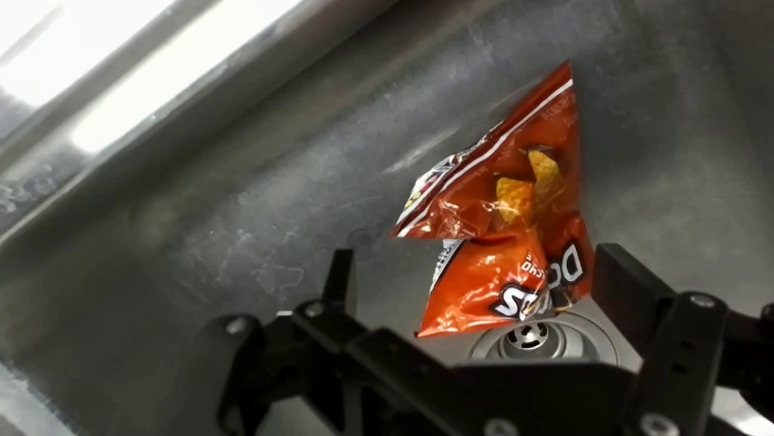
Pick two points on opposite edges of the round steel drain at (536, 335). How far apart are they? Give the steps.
Real size ≈ 9.3 cm
Edges: (484, 333), (610, 339)
Size in pixels = √((610 - 484)² + (339 - 333)²) = 126 px
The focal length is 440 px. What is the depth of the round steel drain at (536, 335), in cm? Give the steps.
Depth = focal length × real size / size in pixels = 440 × 9.3 / 126 = 32.5 cm
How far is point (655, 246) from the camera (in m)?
0.293
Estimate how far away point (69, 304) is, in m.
0.225
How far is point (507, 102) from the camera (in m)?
0.264
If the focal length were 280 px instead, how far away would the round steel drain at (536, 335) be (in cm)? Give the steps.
Depth = focal length × real size / size in pixels = 280 × 9.3 / 126 = 20.7 cm
